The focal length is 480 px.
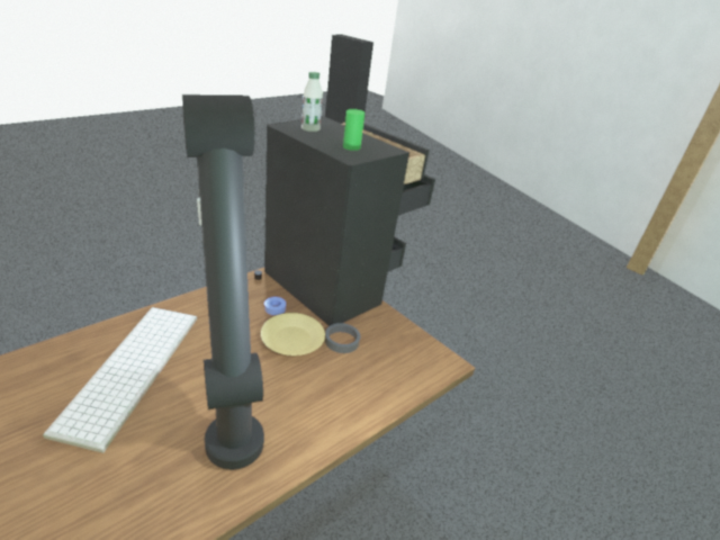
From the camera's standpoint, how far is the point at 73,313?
223.7cm

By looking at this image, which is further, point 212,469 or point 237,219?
point 212,469

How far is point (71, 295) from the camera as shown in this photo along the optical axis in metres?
2.35

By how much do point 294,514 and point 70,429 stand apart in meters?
0.90

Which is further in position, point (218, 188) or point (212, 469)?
point (212, 469)

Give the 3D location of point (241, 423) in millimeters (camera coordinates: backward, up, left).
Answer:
(-885, -290, 224)

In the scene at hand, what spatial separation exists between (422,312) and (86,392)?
1.86 meters

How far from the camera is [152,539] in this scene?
78.7 cm

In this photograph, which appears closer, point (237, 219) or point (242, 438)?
point (237, 219)

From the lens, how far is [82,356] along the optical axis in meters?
1.10

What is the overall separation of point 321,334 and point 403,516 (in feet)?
2.61

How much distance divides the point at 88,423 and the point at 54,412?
3.84 inches

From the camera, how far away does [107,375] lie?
1.04 meters

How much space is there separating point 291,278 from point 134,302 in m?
1.38

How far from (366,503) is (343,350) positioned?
0.73m

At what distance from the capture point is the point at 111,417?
0.95 metres

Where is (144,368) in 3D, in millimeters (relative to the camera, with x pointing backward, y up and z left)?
(-1081, -231, 504)

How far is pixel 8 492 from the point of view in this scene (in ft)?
2.67

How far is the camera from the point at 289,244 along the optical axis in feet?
4.41

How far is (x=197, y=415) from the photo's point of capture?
3.313ft

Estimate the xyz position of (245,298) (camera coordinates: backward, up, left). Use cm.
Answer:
(-79.8, -4.9, 19.4)
